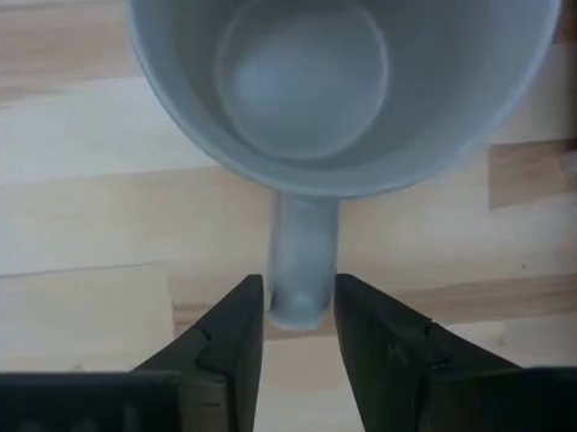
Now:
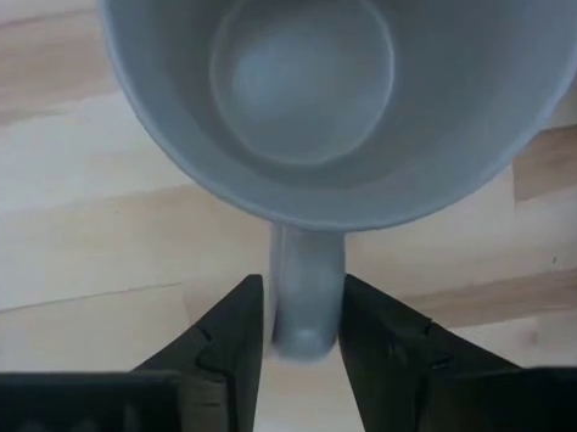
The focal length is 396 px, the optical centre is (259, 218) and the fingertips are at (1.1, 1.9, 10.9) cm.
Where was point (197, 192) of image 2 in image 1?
[191, 177]
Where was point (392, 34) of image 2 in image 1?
[386, 40]
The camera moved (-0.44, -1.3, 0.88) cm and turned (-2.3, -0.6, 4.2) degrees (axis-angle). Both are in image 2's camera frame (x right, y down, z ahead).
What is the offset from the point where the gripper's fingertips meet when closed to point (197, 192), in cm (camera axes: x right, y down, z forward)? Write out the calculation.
In image 1: (191, 177)
Lens distortion: small
Without the rotation = (191, 177) rotated by (2.3, 0.6, -4.2) degrees = (192, 166)
Shift in y = 166 - 192 = -26 px
Pixels from centre = 166 - 218 = -52 px
Depth = (focal length × move down - pixels from centre × move ahead) / shift = (396 × (-1.3) - (-52) × 0.88) / (-26) = (-514.8 - (-45.76)) / (-26) = -469.04 / (-26) = 18.0 cm
Right of the camera = (x - centre x) × depth / focal length = (197 - 259) × 18.0 / 396 = -2.8 cm
Down from the camera = (y - centre y) × depth / focal length = (192 - 218) × 18.0 / 396 = -1.2 cm
From the fingertips = (right, down, depth) - fingertips = (-2.8, -1.2, 18.0) - (1.1, 1.9, 10.9) = (-3.9, -3.1, 7.1) cm
Would closing now pinch that exact spot? no
